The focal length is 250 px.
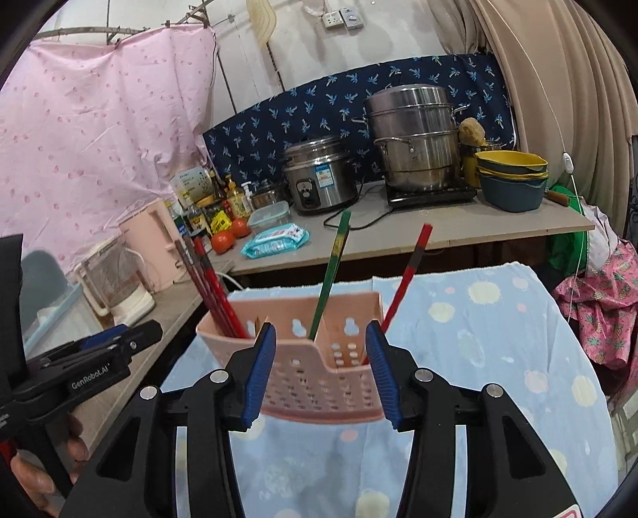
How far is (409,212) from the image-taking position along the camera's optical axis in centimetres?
68.2

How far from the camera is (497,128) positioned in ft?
2.171

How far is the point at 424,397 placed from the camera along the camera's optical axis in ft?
0.219

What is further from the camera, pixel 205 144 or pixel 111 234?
pixel 205 144

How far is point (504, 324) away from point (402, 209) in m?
0.491

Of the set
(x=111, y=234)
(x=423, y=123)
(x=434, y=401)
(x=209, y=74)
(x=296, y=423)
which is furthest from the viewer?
(x=209, y=74)

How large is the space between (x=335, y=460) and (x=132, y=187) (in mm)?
990

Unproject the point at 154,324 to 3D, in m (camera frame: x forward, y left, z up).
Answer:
(0.157, 0.129, -0.044)

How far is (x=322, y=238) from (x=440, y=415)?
628mm

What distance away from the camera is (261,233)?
739 mm

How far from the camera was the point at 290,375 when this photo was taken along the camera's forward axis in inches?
8.52

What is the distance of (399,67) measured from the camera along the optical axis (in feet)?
2.350

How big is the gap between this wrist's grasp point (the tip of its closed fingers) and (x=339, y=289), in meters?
0.355

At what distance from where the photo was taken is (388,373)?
82 millimetres

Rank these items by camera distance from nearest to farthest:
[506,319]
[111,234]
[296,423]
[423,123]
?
[296,423] → [506,319] → [423,123] → [111,234]

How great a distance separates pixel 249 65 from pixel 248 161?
54.0 centimetres

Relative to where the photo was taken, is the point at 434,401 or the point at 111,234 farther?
the point at 111,234

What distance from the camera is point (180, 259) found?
675 millimetres

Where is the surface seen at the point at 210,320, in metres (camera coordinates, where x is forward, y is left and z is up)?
(0.254, 0.123, -0.059)

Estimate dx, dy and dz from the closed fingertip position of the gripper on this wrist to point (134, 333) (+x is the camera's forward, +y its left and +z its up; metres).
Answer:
(0.009, 0.137, -0.012)

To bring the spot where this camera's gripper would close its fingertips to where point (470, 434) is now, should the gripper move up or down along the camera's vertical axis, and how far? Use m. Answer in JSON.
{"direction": "down", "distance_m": 0.021}

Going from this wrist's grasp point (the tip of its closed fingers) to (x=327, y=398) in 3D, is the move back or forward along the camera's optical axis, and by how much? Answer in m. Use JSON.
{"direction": "forward", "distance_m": 0.100}

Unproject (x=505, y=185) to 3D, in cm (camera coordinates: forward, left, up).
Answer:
(48.1, -47.6, 21.4)

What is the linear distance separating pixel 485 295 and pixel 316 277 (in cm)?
40.1

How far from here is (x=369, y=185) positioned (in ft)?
3.442

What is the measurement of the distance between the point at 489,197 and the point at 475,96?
502mm

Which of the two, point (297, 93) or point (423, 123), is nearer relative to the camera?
point (423, 123)
